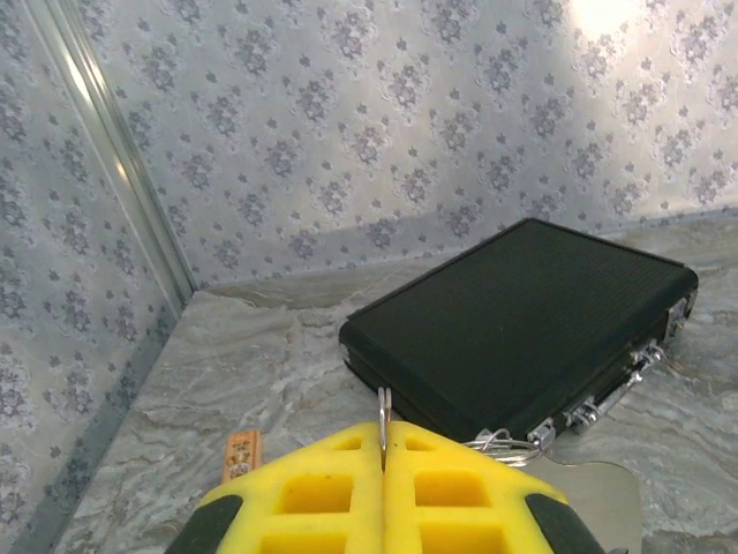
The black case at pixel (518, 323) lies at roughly 40.3 cm from the camera.
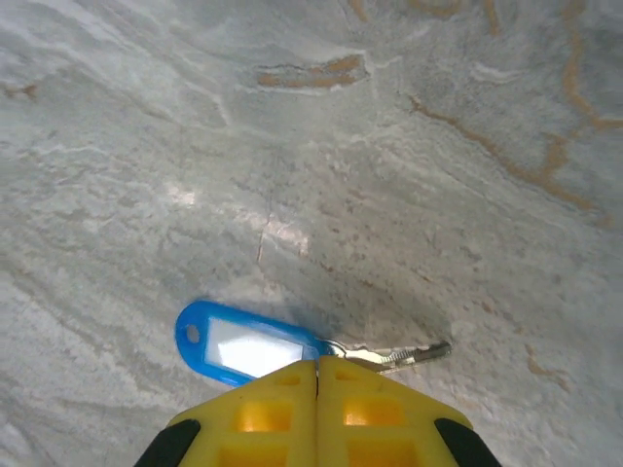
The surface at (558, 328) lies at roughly 8.8 cm from the camera.
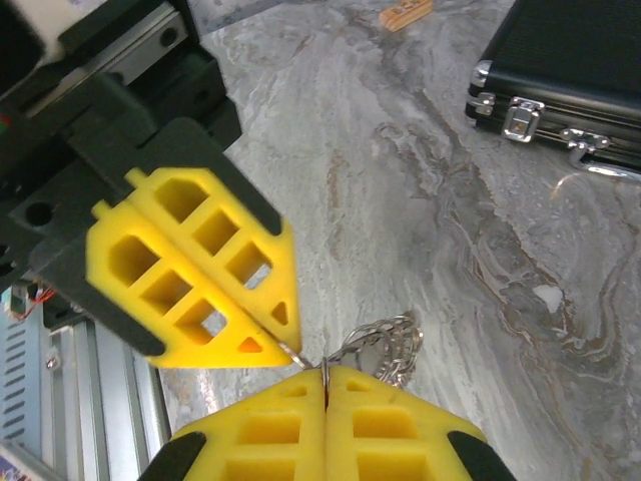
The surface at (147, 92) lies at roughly 12.1 cm from the camera.
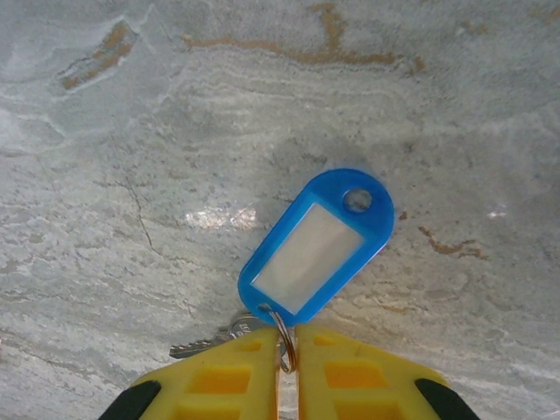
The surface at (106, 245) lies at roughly 10.4 cm from the camera.
